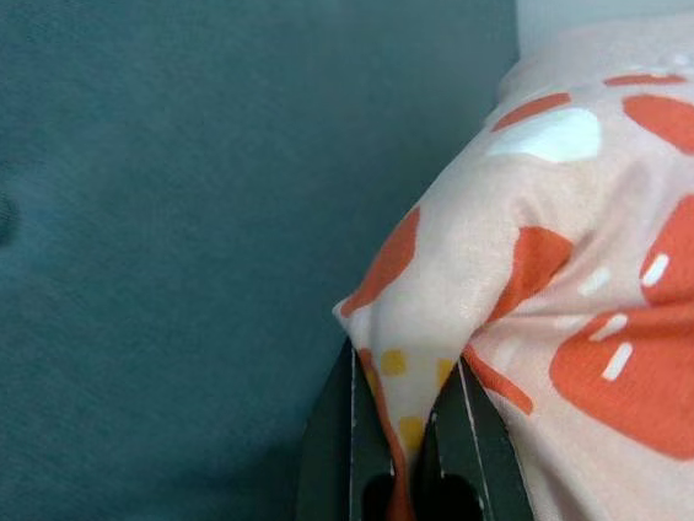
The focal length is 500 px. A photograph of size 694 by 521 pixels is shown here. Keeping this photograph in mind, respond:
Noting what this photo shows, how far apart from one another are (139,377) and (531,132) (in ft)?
0.46

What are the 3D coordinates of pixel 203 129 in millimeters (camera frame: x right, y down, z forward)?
(-52, -47, 181)

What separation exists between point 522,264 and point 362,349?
1.39 inches

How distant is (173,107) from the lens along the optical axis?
0.17m

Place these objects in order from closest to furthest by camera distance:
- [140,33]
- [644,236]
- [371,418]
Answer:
[371,418] < [644,236] < [140,33]

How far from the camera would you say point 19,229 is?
136 mm

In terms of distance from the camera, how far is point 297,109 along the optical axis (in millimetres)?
221

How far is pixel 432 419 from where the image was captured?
0.07 metres

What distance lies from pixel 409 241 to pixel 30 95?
0.12m

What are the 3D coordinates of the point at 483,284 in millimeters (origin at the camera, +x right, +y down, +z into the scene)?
(23, 4, 82)

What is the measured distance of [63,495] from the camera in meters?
0.15

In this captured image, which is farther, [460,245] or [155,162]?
[155,162]

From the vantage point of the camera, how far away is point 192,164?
0.18 meters

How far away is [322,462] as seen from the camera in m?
0.07

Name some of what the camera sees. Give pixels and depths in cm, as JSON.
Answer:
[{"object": "pillow", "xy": [607, 296], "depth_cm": 10.7}, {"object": "teal headboard", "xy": [152, 211], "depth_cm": 16.7}]

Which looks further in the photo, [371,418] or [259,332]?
[259,332]

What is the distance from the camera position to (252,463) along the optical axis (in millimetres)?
207

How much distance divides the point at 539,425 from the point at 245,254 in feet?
0.45
